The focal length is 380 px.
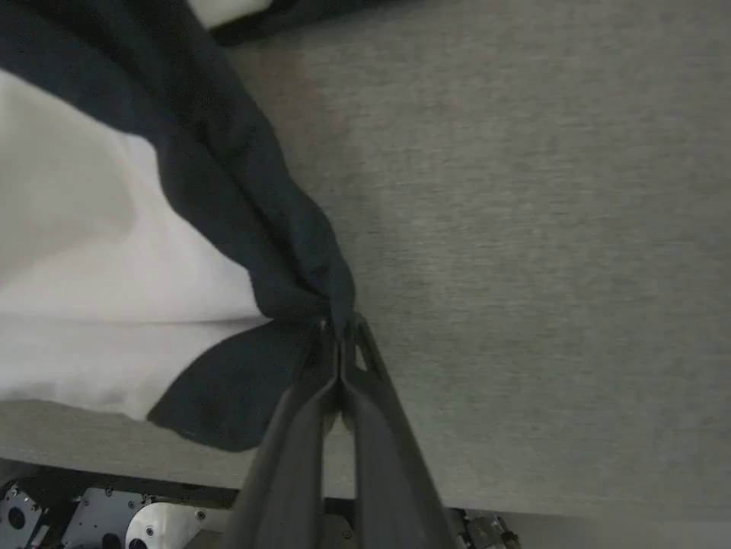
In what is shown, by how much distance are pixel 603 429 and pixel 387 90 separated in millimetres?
136

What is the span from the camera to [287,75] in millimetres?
121

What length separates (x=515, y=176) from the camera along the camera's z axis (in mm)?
118

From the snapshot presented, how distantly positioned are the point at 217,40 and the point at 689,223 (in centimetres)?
15.5

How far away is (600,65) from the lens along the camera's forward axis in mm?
111

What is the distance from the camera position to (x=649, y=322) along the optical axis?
4.93 inches

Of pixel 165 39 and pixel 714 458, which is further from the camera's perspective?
pixel 714 458

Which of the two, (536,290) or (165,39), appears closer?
(165,39)

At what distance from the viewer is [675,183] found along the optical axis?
115mm

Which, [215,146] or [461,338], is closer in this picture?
[215,146]

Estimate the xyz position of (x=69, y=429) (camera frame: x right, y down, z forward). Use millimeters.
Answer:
(-134, 71, 158)

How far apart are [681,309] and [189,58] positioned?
0.171 meters

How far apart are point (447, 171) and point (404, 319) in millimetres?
51

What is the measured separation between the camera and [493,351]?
0.132 m

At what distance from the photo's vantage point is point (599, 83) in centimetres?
11.1

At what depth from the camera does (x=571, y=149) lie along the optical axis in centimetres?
11.5

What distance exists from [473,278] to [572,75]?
2.60 inches

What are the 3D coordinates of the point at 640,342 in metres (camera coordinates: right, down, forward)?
(0.089, 0.022, 0.127)

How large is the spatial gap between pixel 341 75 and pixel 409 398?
11.3 cm

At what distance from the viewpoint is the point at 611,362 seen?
12.9 centimetres

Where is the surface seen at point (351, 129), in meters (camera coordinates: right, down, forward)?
(-0.005, -0.047, 0.121)
